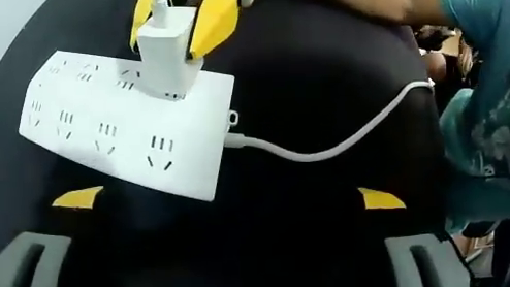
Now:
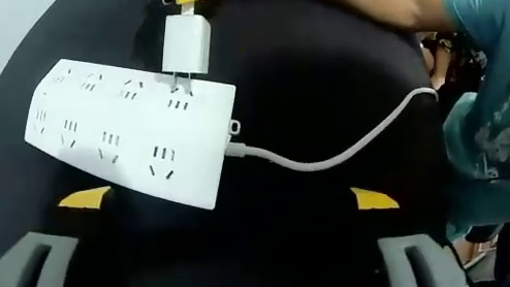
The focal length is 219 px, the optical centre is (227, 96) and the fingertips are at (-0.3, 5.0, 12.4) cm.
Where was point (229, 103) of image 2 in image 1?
[228, 94]
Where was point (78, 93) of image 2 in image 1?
[74, 84]
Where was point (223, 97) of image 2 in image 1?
[221, 87]
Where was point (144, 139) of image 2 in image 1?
[141, 130]
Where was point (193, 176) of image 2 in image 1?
[192, 167]
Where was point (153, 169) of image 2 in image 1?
[151, 160]
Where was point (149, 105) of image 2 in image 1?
[146, 96]
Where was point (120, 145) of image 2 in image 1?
[117, 135]
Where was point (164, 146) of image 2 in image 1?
[162, 136]
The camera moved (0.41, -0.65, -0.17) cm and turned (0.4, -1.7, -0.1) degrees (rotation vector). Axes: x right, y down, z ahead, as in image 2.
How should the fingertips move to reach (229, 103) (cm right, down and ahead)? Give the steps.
In image 1: (228, 94)
Lens distortion: small
Corrected for the turn = (228, 94) rotated by (-0.4, 1.7, 0.1) degrees = (235, 96)
Shift in y = 96 - 103 = -7 px, too small to triangulate
Estimated depth ≈ 16.9 cm
Right of the camera = (x - centre x) × depth / focal length = (229 - 227) × 16.9 / 219 = 0.2 cm
Down from the camera = (y - centre y) × depth / focal length = (103 - 96) × 16.9 / 219 = 0.5 cm
From the fingertips = (right, down, depth) - fingertips = (0.2, 0.5, 16.9) - (-0.3, 5.0, 12.4) = (0.5, -4.5, 4.5) cm
Between the fingers? no
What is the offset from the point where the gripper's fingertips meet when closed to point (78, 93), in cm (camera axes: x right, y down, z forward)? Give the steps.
In image 1: (74, 84)
Lens distortion: too large to triangulate
Estimated depth ≈ 16.4 cm
Right of the camera ≈ -13.3 cm
Down from the camera ≈ -0.3 cm
From the fingertips = (right, down, depth) - fingertips = (-13.3, -0.3, 16.4) - (-0.3, 5.0, 12.4) = (-13.0, -5.3, 4.0) cm
Between the fingers? no
